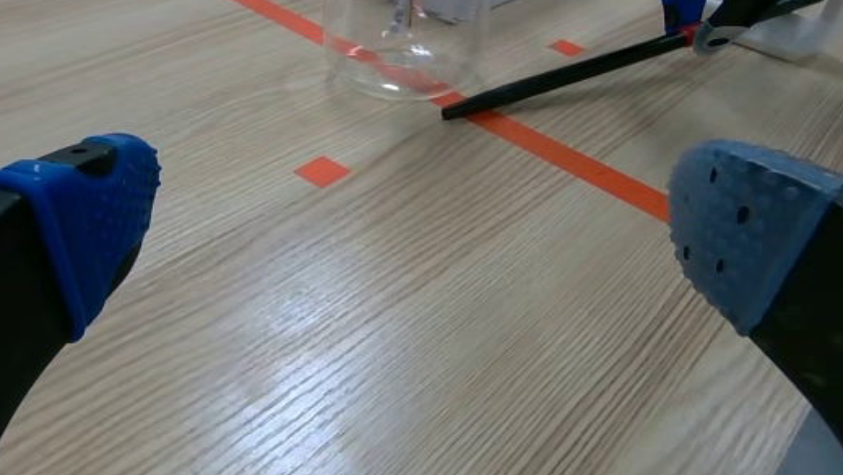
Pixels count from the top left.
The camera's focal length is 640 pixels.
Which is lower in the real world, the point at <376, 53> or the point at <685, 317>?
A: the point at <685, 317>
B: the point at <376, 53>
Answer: A: the point at <685, 317>
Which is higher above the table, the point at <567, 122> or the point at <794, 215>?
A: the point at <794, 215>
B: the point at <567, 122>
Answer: A: the point at <794, 215>
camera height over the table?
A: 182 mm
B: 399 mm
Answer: A: 182 mm
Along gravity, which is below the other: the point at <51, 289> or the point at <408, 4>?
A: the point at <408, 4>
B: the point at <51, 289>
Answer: A: the point at <408, 4>
